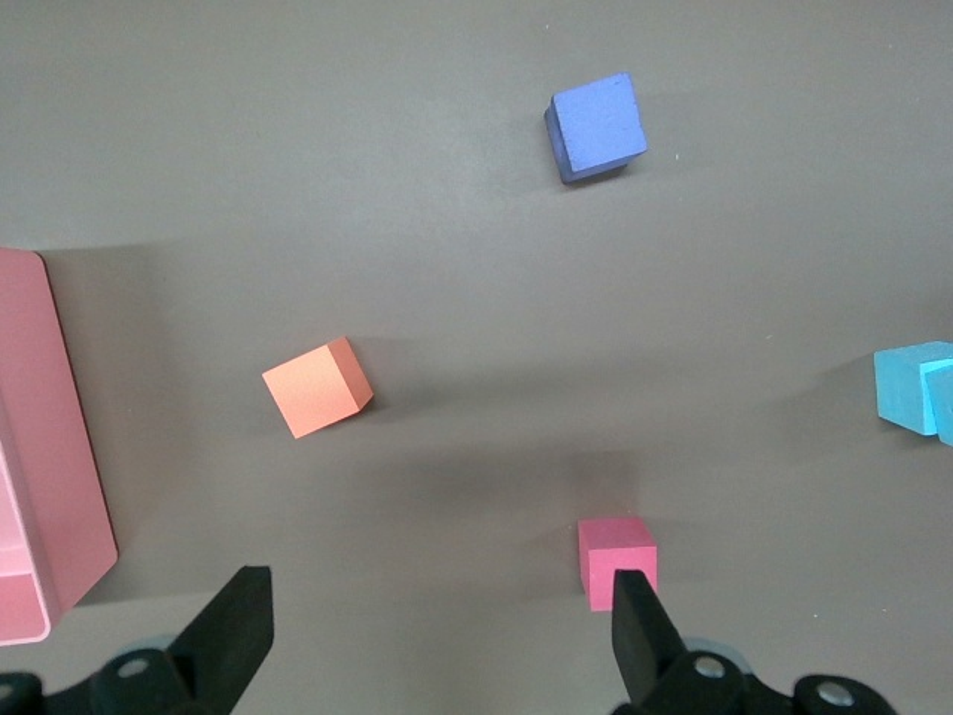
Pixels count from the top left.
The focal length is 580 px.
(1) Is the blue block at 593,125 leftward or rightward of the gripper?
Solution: right
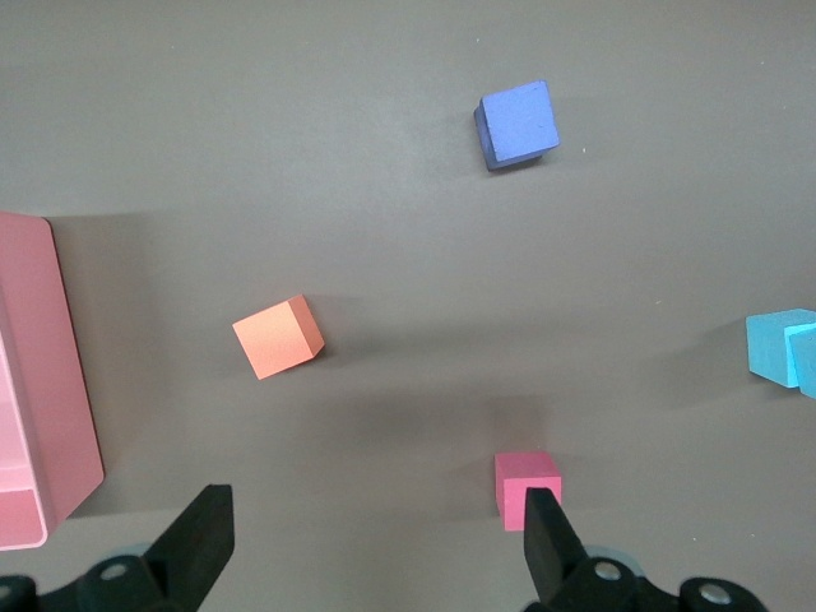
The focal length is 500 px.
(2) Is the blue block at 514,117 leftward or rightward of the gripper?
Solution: right
